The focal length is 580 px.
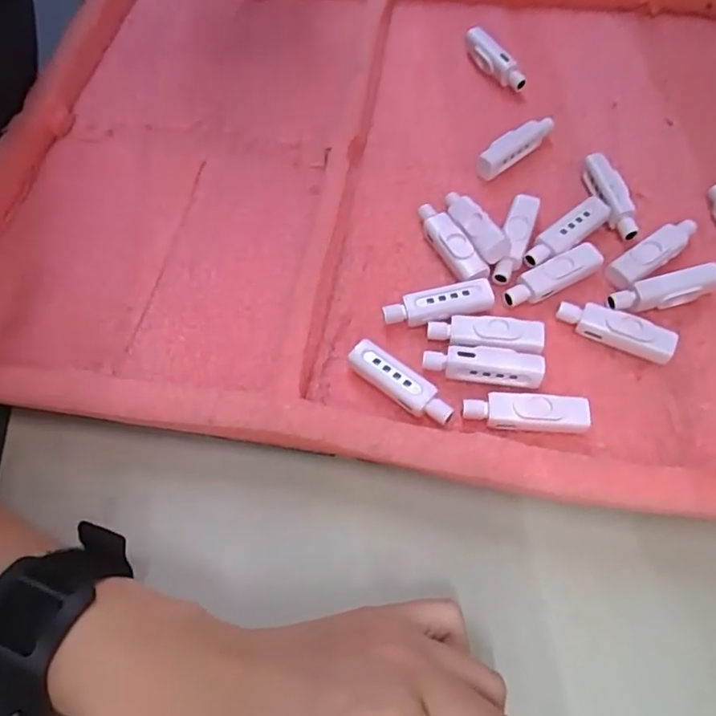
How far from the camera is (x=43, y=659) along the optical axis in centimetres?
19.9

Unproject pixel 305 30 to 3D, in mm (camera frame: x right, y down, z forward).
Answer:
(-36, -225, 401)

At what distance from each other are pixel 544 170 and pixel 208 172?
20.5 cm

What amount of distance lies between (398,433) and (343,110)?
0.21 metres

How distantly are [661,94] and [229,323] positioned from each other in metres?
0.32

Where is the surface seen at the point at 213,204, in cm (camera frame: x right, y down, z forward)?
(-8.6, -9.1, 34.7)

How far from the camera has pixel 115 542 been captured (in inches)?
9.19

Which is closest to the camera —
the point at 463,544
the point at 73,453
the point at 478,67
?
the point at 463,544

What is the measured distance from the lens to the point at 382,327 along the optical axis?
30.3 cm

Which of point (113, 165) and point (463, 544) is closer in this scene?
point (463, 544)

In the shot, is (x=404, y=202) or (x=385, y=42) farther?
(x=385, y=42)

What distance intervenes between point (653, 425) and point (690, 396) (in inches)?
0.97

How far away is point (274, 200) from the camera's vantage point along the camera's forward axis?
347 millimetres

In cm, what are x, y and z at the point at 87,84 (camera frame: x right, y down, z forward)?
(-18.0, -18.2, 38.8)

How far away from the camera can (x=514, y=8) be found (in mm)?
429

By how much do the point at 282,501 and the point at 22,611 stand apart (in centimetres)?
11.1

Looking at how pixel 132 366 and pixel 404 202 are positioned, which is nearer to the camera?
pixel 132 366

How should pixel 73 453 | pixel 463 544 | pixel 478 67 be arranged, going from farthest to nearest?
pixel 478 67 > pixel 73 453 > pixel 463 544

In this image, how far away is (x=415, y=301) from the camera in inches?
11.65

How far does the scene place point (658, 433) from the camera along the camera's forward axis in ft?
0.90

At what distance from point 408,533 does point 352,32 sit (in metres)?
0.33

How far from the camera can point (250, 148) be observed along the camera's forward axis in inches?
14.39

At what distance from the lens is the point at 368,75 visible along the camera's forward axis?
0.38 meters
